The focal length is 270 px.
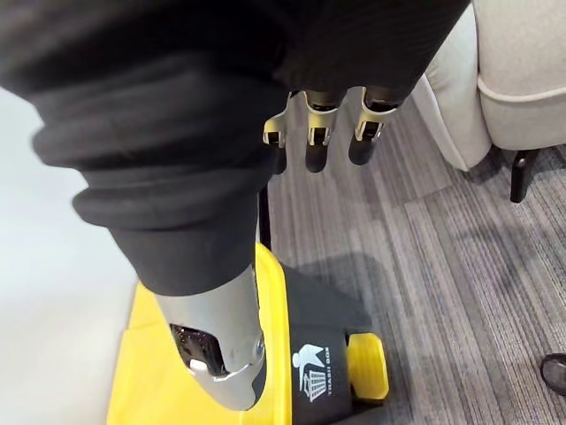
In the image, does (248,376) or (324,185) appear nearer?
(248,376)

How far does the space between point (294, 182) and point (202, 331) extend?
31.79 inches

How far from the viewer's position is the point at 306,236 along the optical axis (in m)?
0.757

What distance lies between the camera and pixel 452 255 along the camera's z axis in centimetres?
51.6

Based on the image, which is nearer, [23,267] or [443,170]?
[23,267]

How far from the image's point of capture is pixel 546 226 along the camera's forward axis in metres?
0.448

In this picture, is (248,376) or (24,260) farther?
(24,260)

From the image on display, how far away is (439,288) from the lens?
0.509 meters

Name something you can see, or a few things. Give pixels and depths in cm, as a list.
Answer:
- large trash can [310, 353]: 34.2 cm
- yellow pedal [367, 365]: 49.1 cm

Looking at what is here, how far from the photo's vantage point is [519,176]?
1.457 ft

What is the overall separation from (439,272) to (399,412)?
266 millimetres

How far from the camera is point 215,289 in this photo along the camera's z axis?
0.220 ft

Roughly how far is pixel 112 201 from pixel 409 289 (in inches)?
23.18

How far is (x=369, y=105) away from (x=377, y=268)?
53.2 cm

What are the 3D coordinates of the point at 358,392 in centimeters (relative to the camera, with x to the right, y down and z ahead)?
(14.7, 30.6, 47.9)

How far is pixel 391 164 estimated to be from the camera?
0.673 metres

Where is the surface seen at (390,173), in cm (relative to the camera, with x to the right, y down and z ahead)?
(28.4, -12.1, 66.5)

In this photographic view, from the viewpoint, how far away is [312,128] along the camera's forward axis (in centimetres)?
15.1
